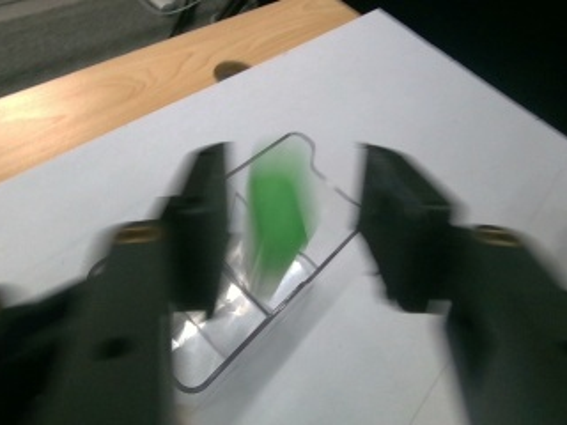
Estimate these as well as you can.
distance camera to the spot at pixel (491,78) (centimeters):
54.3
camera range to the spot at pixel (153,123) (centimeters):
31.7
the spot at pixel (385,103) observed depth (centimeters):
41.1
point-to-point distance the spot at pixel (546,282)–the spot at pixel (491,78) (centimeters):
56.9
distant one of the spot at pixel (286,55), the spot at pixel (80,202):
spot at pixel (286,55)
